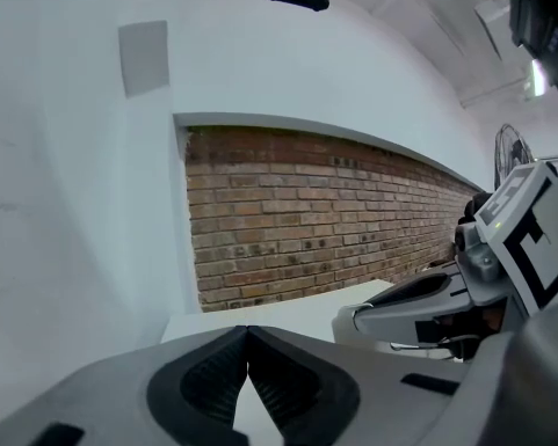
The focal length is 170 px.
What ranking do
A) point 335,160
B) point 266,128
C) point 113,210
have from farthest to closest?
point 335,160 > point 266,128 > point 113,210

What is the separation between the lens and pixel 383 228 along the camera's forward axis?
103.5 cm

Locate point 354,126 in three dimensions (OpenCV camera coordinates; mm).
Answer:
(364, -454, 779)

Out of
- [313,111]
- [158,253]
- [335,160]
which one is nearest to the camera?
[158,253]

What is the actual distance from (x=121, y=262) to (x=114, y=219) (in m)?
0.114

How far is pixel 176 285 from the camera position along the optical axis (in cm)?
41.9

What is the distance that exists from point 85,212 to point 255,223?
579 mm

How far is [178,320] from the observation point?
0.388 metres

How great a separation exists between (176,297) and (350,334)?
46.3 cm

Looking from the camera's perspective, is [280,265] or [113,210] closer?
[113,210]

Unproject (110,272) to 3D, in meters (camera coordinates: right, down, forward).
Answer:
(-0.377, 0.107, 0.275)

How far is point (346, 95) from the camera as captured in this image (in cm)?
77.6

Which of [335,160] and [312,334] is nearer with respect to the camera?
[312,334]

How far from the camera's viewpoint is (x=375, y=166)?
1.032 m

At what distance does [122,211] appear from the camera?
36.2 centimetres

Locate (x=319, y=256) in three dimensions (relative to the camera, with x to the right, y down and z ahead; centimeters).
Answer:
(19.9, 16.0, 84.2)

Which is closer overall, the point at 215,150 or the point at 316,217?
the point at 215,150

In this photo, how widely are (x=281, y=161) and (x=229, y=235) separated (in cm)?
40.5

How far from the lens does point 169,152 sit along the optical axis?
0.444 meters

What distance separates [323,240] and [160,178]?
726 mm

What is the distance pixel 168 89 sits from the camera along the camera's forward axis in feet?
1.391

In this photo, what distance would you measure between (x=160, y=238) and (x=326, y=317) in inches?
19.79

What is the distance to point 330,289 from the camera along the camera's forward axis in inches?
34.05
